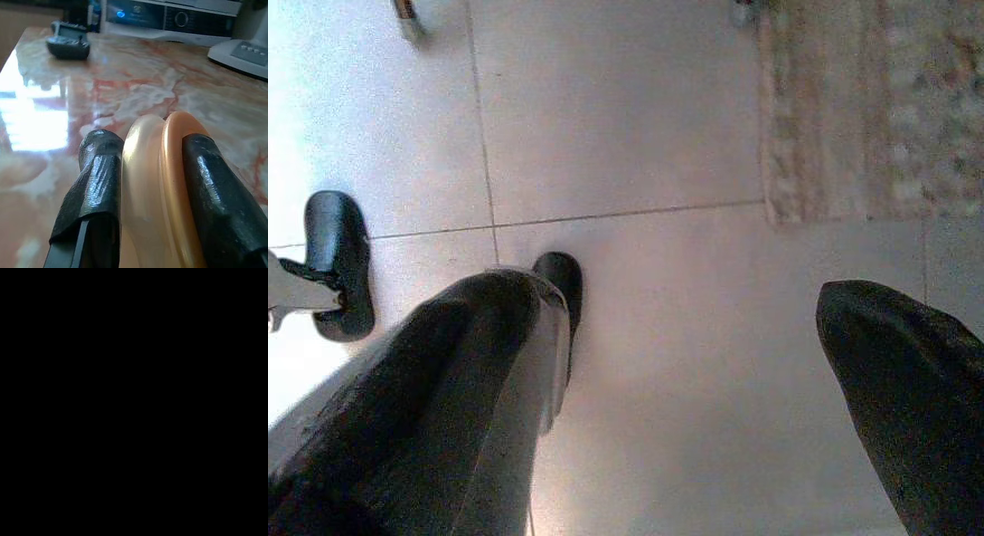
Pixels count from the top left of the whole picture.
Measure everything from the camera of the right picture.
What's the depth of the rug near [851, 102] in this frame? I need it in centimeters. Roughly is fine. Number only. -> 59
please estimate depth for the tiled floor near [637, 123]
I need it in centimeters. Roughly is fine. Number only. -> 59
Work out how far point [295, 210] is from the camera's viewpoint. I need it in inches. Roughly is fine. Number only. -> 23
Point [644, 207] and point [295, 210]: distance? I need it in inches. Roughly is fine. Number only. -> 18
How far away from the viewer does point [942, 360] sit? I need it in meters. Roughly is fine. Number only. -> 0.06
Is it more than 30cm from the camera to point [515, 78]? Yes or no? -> Yes.
